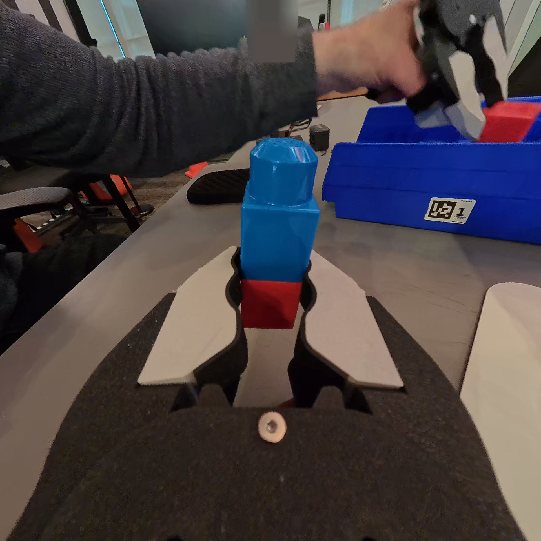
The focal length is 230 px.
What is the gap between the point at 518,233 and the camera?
244 millimetres

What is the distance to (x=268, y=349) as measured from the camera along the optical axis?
19.4cm

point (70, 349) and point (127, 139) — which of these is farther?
point (127, 139)

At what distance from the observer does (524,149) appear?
0.641ft

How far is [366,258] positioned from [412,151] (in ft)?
0.385

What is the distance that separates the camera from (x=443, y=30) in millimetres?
205

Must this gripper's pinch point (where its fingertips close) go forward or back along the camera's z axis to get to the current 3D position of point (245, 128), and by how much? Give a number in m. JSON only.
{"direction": "forward", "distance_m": 0.170}

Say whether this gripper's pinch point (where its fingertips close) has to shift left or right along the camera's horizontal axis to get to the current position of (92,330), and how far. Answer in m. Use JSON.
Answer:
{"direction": "left", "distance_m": 0.183}

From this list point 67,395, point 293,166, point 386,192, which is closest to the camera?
point 293,166

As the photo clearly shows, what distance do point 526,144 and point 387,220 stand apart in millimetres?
131

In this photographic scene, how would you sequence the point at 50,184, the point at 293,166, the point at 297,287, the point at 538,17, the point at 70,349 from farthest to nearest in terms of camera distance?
the point at 538,17
the point at 50,184
the point at 70,349
the point at 297,287
the point at 293,166

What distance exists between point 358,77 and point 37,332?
45.7 centimetres

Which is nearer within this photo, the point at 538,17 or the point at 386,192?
the point at 386,192

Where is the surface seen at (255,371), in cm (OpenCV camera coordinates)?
(-1.2, 8.1, 18.2)

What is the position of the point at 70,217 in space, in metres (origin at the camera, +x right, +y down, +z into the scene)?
(-1.964, -0.516, 2.227)

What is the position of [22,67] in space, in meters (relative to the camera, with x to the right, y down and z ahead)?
(-0.225, -0.184, 0.206)

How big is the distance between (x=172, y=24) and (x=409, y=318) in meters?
4.264

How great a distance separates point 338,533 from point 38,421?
0.244 metres

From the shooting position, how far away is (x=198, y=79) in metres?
0.276

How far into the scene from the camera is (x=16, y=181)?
1366mm

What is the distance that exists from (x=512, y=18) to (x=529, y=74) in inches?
164.15

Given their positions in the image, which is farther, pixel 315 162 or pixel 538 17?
pixel 538 17

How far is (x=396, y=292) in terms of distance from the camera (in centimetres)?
22.3

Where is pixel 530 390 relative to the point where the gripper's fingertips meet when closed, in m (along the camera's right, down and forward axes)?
(0.168, 0.088, 0.005)

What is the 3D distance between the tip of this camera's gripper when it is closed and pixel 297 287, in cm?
3.7

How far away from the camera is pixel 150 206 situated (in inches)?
85.02

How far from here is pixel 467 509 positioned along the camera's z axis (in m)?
0.039
